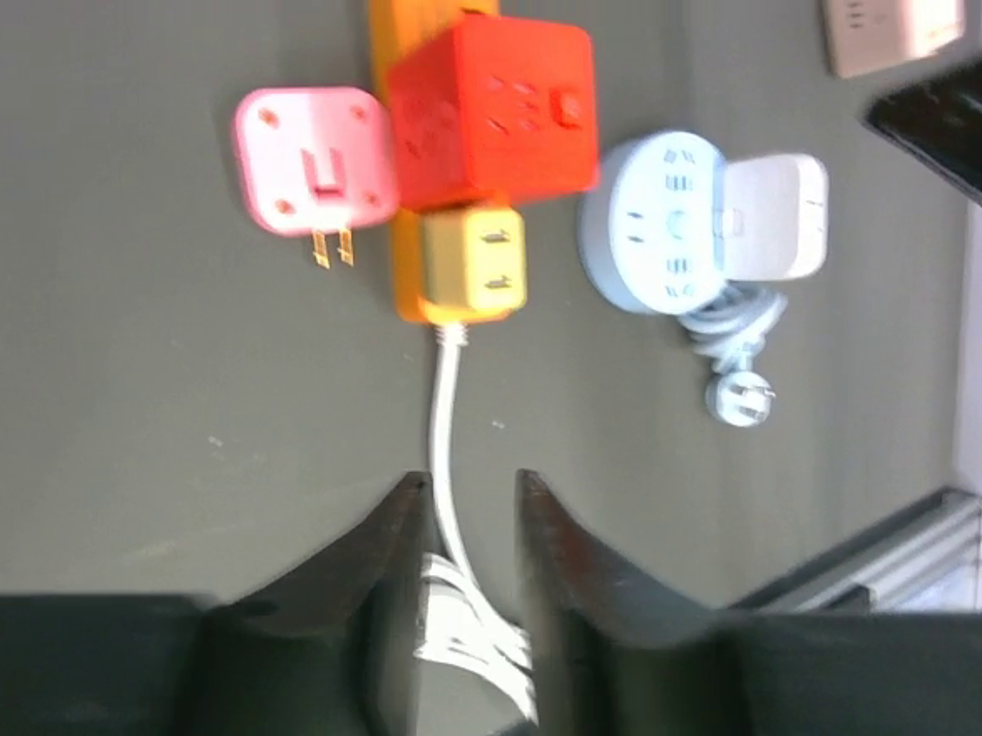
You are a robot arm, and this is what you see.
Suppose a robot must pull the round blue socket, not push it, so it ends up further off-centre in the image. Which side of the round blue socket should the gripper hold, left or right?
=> Right.
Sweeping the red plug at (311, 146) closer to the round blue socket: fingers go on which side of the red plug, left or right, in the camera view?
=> Left.
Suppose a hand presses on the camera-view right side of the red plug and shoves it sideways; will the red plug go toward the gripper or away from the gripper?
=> Away from the gripper.
